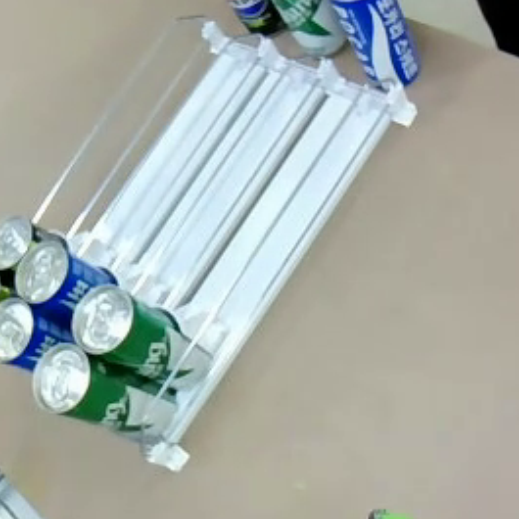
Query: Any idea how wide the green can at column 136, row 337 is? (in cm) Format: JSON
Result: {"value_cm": 4.9}
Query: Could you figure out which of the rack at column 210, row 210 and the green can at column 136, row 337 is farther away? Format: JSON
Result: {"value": "rack"}
